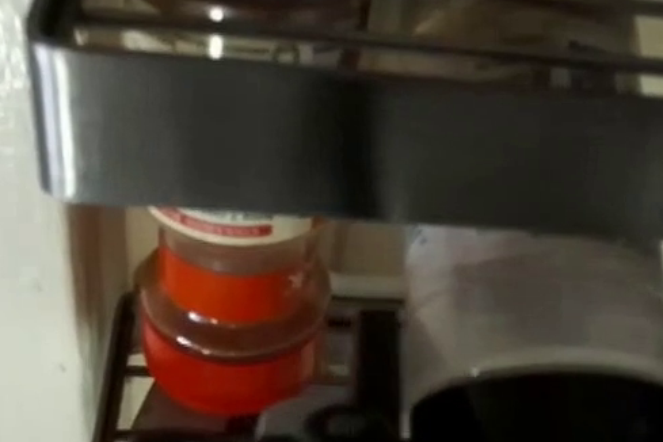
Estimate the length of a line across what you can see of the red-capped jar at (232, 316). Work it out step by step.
Physical span ≈ 4.1 cm
Opposite edges: (141, 310), (325, 323)
Span in pixels = √((325 - 141)² + (323 - 310)²) = 184 px
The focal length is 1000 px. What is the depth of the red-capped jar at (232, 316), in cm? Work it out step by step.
Depth = focal length × physical span / span in pixels = 1000 × 4.1 / 184 = 22.3 cm
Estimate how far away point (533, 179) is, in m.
0.140
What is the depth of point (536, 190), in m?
0.142
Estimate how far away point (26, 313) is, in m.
0.241
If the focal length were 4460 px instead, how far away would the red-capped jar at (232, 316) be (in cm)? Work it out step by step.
Depth = focal length × physical span / span in pixels = 4460 × 4.1 / 184 = 99.4 cm
